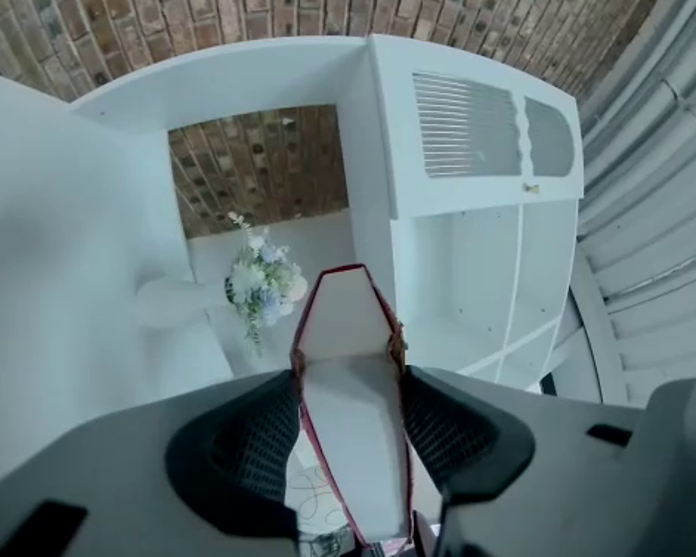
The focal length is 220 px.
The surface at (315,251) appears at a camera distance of 1075 millimetres.
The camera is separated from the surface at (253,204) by 912 millimetres.
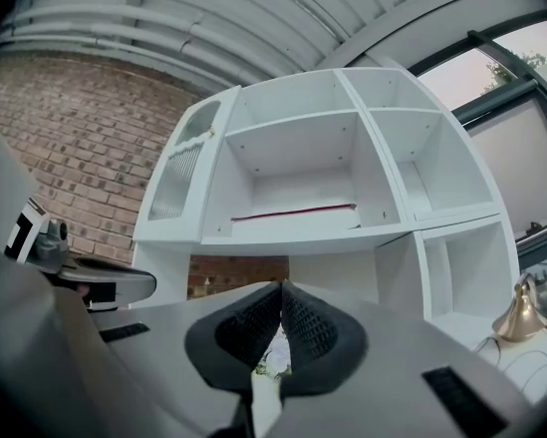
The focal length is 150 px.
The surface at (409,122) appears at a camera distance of 293 millimetres.
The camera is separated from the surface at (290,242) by 265 millimetres.
